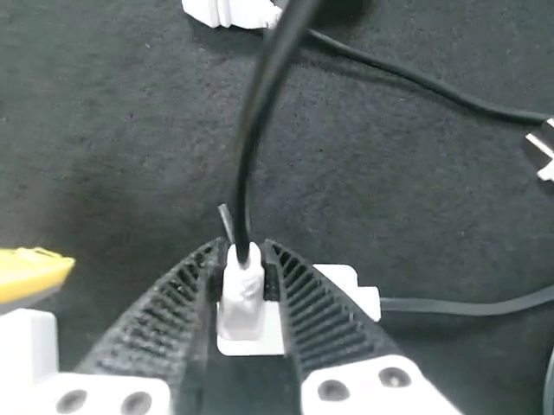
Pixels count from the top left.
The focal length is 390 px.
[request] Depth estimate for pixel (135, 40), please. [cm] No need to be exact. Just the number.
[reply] 19
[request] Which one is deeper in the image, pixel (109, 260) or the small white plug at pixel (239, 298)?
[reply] pixel (109, 260)
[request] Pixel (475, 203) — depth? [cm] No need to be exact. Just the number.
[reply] 16
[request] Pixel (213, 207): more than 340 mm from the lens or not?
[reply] no
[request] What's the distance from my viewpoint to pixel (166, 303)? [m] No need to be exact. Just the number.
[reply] 0.10
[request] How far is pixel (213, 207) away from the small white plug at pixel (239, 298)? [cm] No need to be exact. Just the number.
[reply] 6
